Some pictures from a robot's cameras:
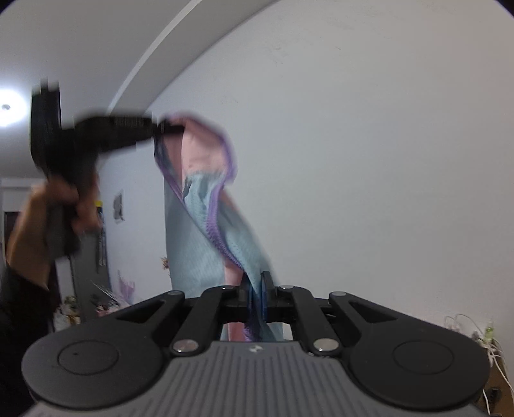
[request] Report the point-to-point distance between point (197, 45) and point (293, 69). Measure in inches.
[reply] 34.6 inches.
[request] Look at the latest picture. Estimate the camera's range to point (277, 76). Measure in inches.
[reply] 39.5 inches.
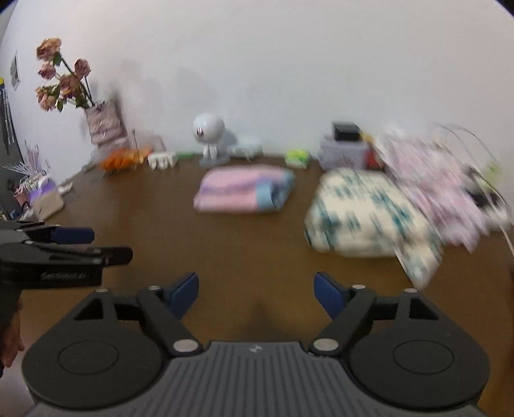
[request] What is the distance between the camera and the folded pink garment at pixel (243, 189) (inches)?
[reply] 15.7 inches.
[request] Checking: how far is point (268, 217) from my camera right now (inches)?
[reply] 15.1 inches.
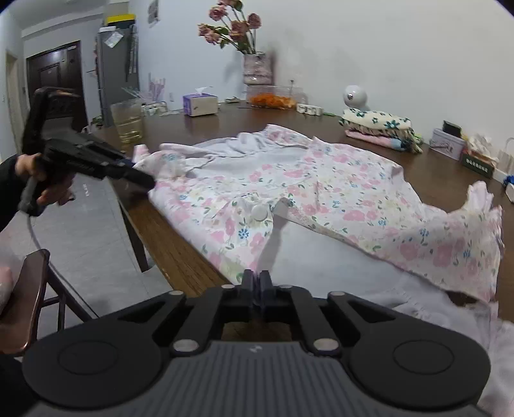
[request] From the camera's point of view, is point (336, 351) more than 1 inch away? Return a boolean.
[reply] True
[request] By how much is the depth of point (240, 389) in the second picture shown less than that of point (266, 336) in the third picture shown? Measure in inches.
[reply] 4.0 inches.
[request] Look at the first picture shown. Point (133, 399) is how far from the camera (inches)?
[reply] 1.3 inches.
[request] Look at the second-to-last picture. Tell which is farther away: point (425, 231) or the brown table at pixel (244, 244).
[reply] The brown table at pixel (244, 244).
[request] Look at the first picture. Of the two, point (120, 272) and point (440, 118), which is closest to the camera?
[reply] Point (440, 118).
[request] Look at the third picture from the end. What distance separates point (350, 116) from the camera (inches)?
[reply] 31.8 inches.
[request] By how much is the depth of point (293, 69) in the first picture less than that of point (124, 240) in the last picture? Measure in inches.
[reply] 17.4 inches.
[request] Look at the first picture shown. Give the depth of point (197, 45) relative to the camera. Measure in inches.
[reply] 51.9 inches.
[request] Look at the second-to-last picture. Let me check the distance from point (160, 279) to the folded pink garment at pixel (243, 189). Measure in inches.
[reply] 7.7 inches.
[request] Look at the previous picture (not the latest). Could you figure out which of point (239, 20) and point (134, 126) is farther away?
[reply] Point (134, 126).
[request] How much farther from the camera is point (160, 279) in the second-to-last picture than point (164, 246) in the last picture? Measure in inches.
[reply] 3.0 inches.
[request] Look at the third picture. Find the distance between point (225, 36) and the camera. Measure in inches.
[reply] 34.5 inches.
